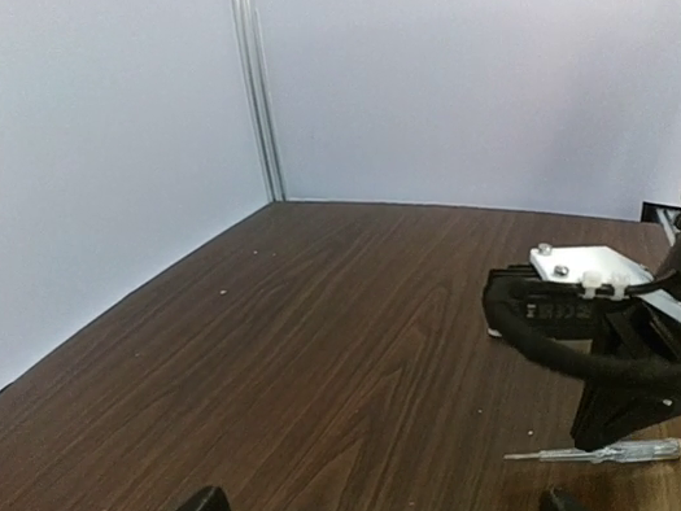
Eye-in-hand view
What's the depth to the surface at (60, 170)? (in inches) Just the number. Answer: 20.4
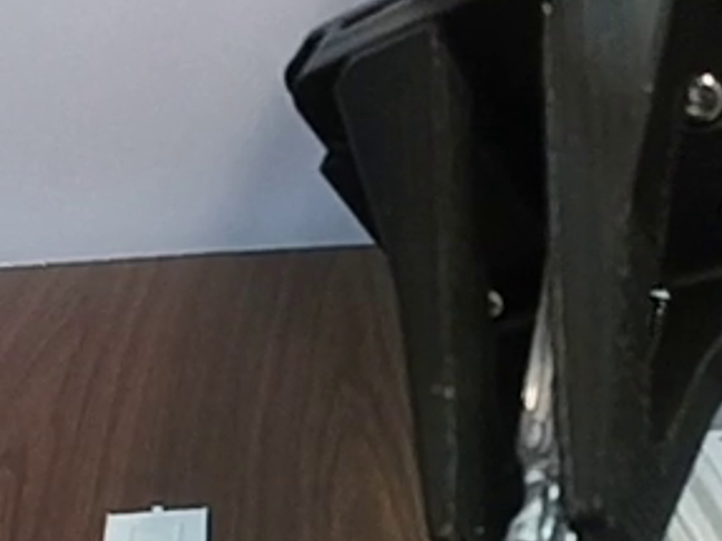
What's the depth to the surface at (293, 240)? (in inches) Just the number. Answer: 27.6
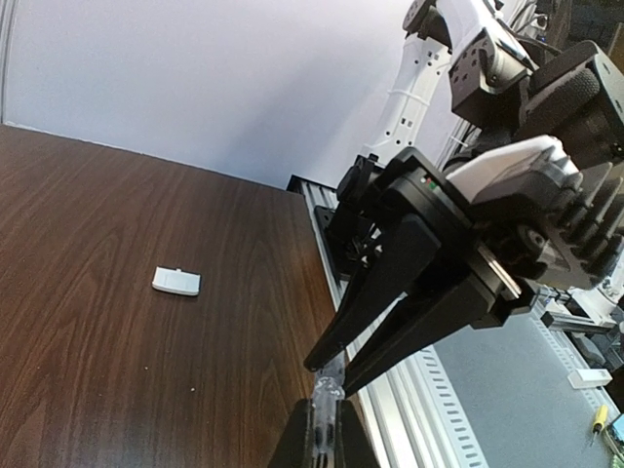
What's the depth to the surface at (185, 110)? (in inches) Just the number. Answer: 22.1
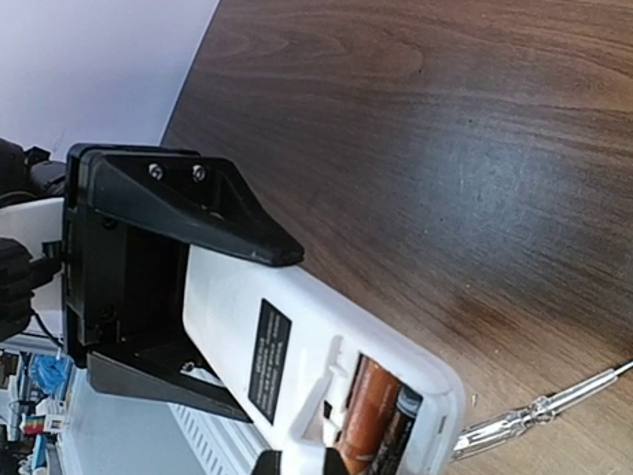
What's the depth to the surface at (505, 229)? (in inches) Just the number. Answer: 9.4
